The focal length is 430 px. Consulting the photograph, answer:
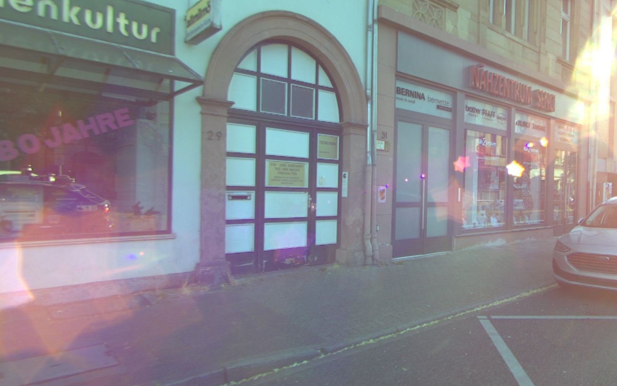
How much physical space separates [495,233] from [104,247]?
8.77 meters

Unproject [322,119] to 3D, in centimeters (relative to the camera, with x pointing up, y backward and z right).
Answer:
(122, -741, 25)

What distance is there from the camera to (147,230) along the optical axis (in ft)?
18.4

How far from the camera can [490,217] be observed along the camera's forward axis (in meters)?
11.4

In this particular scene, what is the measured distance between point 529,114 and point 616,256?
275 inches

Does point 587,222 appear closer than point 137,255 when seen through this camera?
No

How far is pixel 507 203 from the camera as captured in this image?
35.9 ft

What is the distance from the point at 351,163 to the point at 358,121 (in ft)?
2.38

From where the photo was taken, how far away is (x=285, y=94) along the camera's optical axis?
6.99m

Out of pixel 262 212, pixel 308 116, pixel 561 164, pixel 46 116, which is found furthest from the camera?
pixel 561 164

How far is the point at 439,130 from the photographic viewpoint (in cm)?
931

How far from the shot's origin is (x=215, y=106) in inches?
240

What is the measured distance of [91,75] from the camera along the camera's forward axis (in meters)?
5.74

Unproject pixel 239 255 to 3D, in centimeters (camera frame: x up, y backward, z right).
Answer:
(-91, -662, -104)

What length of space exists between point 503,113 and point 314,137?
6264mm

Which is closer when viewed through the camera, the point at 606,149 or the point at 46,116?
the point at 46,116

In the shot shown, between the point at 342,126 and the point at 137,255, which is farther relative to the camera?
the point at 342,126

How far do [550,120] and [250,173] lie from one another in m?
10.3

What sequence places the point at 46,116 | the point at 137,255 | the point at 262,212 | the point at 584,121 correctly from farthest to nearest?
1. the point at 584,121
2. the point at 46,116
3. the point at 262,212
4. the point at 137,255

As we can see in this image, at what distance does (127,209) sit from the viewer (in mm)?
5792

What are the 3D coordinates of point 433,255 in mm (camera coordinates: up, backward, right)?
(-1262, -8736, 2614)

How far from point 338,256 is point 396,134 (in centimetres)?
260

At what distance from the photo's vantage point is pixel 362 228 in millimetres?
7770
